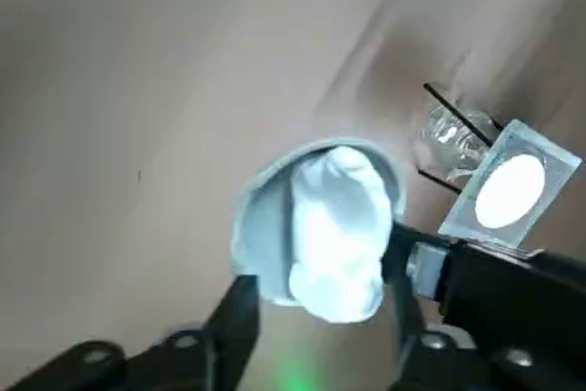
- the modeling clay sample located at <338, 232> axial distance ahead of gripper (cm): 2.3
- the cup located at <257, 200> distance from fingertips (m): 0.052
